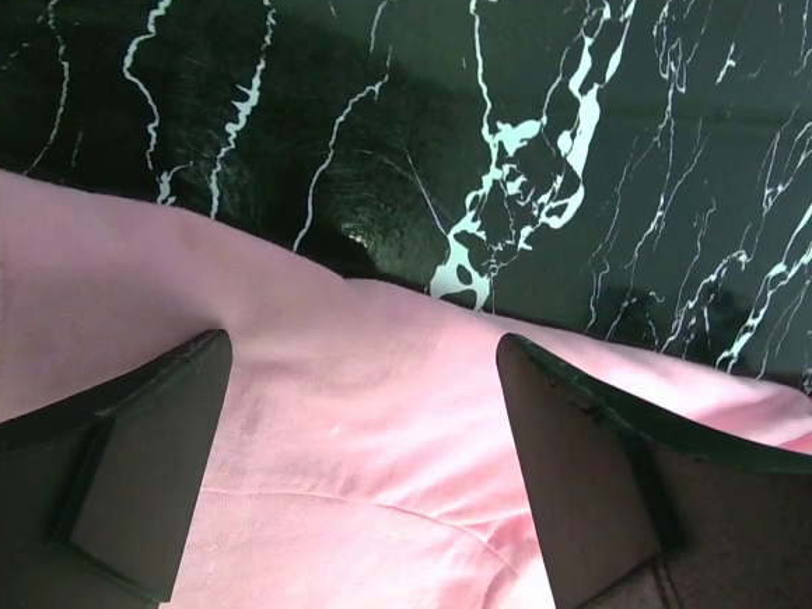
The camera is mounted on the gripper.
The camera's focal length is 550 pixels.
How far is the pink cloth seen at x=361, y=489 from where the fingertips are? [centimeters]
It measures 6 cm.

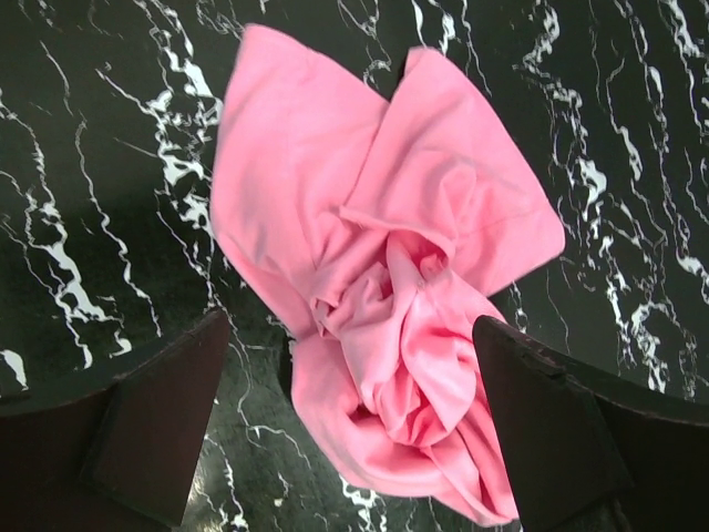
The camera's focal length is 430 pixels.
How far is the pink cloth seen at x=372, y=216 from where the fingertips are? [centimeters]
It measures 17 cm.

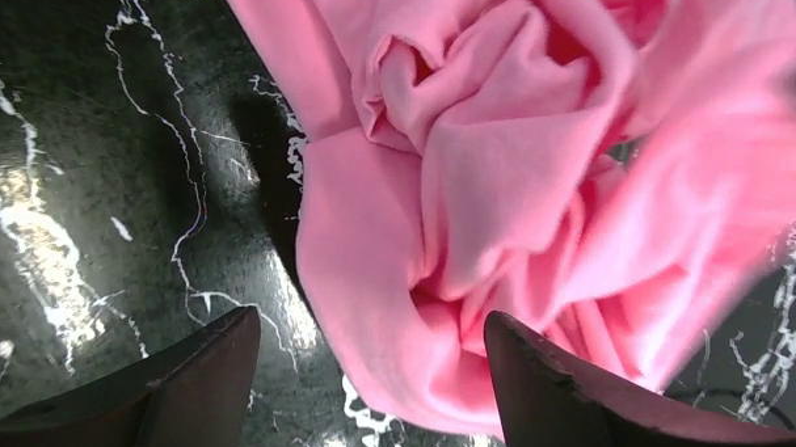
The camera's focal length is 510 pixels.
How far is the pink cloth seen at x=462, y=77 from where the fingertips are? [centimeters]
It measures 8 cm.

